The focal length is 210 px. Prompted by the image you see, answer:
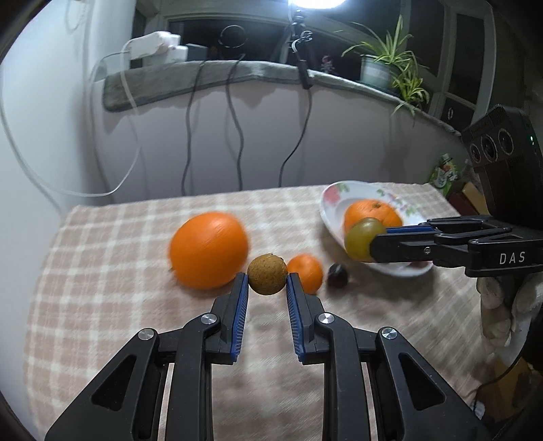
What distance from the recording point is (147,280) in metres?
0.177

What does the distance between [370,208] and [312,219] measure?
8.8 centimetres

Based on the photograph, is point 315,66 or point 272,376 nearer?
point 272,376

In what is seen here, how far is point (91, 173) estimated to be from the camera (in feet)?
1.032

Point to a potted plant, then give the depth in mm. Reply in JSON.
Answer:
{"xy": [382, 64], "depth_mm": 408}

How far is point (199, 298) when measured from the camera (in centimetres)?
17.5

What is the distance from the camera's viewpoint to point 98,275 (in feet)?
0.543

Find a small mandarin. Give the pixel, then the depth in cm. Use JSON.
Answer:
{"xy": [307, 272], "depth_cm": 17.4}

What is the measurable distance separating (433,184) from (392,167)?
328 millimetres

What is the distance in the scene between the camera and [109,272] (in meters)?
0.172

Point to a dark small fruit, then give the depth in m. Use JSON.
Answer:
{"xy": [337, 275], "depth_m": 0.192}

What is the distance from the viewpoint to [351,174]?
0.592 meters

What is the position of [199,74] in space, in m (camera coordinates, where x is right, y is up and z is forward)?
(-0.129, 0.284, 0.302)

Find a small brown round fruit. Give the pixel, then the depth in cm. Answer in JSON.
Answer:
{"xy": [267, 274], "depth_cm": 11.7}

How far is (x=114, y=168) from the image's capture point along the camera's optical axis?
0.367 meters

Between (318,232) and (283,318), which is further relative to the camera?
(318,232)

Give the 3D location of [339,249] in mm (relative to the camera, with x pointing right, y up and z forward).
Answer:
(87, -29, 241)

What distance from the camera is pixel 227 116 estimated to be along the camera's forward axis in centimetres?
38.7

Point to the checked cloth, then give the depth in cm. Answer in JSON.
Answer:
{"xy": [136, 270], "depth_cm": 18.2}

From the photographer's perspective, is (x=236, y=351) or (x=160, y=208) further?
(x=160, y=208)

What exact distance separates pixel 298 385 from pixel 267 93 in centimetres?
47.0

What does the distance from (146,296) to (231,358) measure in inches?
5.55
